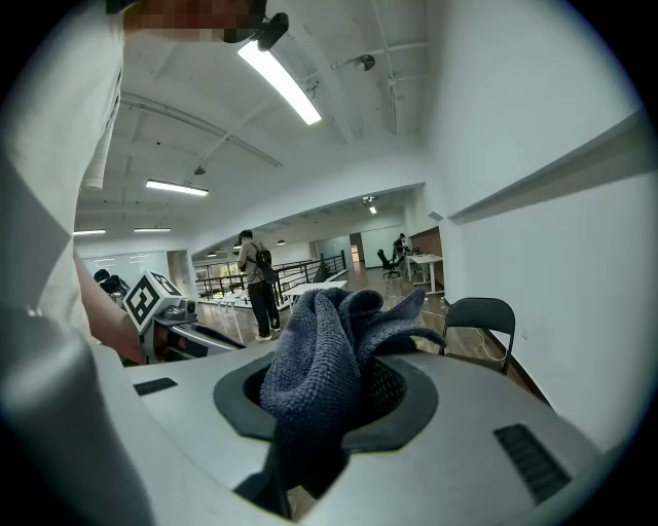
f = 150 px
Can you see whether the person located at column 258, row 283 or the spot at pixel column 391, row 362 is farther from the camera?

It's the person located at column 258, row 283.

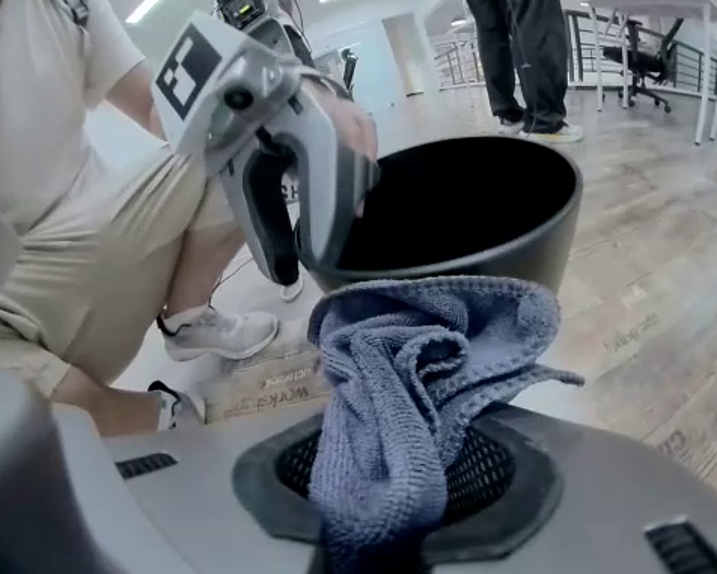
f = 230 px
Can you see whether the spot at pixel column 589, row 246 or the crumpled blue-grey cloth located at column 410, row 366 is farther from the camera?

It's the spot at pixel column 589, row 246.

